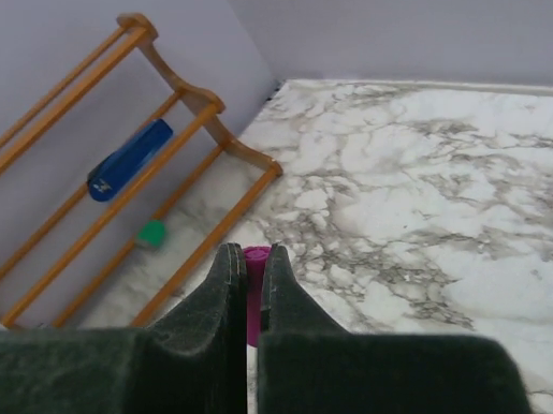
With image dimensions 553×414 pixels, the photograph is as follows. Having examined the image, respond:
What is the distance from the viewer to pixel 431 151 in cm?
57.9

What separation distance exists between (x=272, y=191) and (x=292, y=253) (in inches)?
5.60

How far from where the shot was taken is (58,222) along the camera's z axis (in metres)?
0.679

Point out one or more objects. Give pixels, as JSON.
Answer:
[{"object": "magenta cap", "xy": [256, 290]}]

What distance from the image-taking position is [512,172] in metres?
0.498

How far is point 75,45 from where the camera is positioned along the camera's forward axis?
664 millimetres

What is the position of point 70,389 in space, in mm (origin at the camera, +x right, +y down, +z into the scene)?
(-15, 14, 31)

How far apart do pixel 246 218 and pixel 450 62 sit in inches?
15.43

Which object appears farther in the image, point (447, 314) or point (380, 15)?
point (380, 15)

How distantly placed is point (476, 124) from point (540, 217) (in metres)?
0.172

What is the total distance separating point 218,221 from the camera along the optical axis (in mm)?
715

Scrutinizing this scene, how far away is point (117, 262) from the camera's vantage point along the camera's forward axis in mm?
763

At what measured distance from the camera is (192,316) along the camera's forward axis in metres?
0.085

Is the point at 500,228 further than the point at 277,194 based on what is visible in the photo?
No

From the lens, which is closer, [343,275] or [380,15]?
[343,275]

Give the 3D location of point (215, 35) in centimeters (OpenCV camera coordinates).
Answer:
(-12.1, -33.7, 82.1)

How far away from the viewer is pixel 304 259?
575 millimetres

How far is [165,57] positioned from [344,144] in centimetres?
36.8
